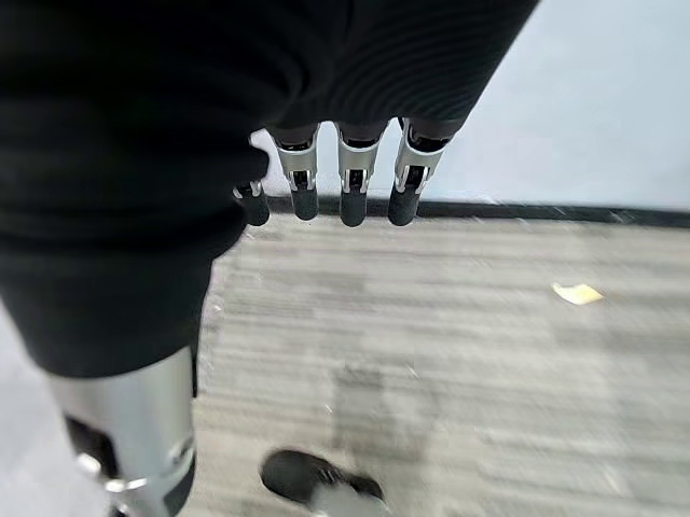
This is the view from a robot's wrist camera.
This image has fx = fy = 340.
If you measured from the camera, would the spot at pixel (404, 42) or the spot at pixel (387, 402) be closer?
[A] the spot at pixel (404, 42)
[B] the spot at pixel (387, 402)

A

Can you tell how far the spot at pixel (190, 265) is from the camera?
[A] 1.7 cm
[B] 12.3 cm
[C] 3.3 cm
[D] 6.3 cm

D

Of the spot at pixel (492, 269) and the spot at pixel (508, 486), which sits deeper in the scene?
[A] the spot at pixel (508, 486)
[B] the spot at pixel (492, 269)

B

In this image, which is closer: the spot at pixel (377, 336) or the spot at pixel (284, 88)?
[A] the spot at pixel (377, 336)
[B] the spot at pixel (284, 88)

B

